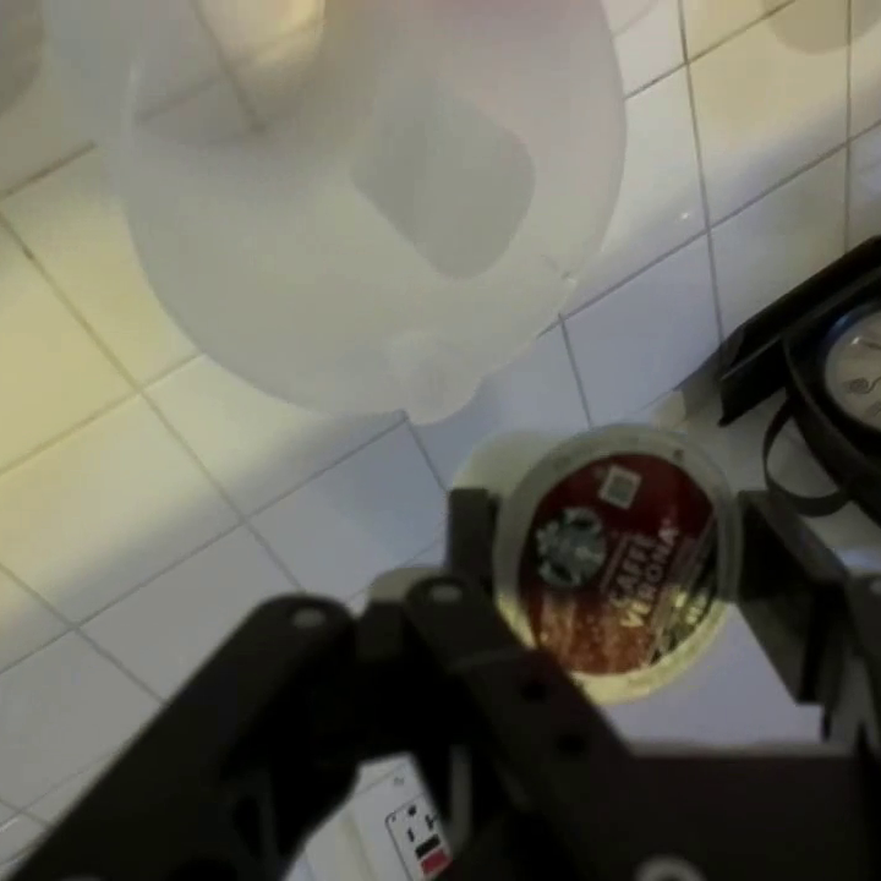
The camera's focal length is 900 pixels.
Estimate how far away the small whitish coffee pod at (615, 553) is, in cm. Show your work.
True size: about 4.8 cm
Edges: (577, 437), (660, 688)
Apparent size = sqrt((660 - 577)^2 + (688 - 437)^2) = 264 px
Distance from the camera = focal length * true size / apparent size = 900 * 4.8 / 264 = 16.4 cm
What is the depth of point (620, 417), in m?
0.627
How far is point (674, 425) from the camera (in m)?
0.659
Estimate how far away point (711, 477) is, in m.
0.158
